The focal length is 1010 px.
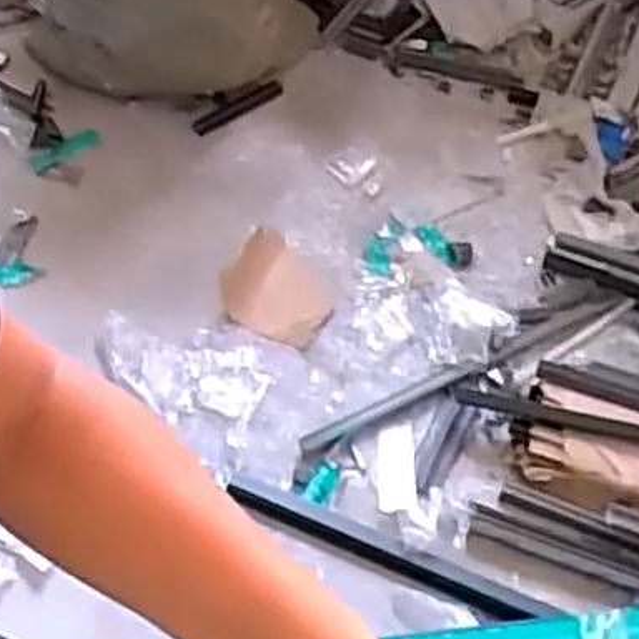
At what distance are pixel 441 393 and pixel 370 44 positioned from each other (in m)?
0.805

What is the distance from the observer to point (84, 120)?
1.913m

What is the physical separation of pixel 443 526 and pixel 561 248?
1.884ft

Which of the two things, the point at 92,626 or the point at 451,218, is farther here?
the point at 451,218

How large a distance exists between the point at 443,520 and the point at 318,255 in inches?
20.27

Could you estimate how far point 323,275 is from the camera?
1771 mm

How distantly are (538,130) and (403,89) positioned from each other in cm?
28.2

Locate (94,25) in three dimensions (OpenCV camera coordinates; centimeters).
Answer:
(-39.0, -50.7, 169.9)

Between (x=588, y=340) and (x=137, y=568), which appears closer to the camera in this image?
(x=137, y=568)

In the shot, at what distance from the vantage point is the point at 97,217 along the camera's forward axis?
1792mm

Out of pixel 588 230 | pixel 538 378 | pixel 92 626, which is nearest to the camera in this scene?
pixel 92 626

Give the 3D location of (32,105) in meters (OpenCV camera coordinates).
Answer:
(-0.538, -0.400, 1.853)

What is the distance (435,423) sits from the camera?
1.641m

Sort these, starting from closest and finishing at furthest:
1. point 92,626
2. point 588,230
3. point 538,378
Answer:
point 92,626 → point 538,378 → point 588,230

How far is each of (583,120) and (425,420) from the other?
28.49 inches

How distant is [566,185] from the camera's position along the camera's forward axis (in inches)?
74.66

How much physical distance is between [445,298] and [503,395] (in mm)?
194

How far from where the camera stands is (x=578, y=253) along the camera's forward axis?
1805 millimetres

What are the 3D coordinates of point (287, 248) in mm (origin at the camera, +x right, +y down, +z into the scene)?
(-58, -125, 1783)

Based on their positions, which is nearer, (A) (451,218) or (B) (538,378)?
(B) (538,378)

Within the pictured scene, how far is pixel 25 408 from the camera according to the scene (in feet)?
1.392

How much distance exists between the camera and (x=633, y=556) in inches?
60.53

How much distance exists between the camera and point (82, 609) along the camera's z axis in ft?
4.727
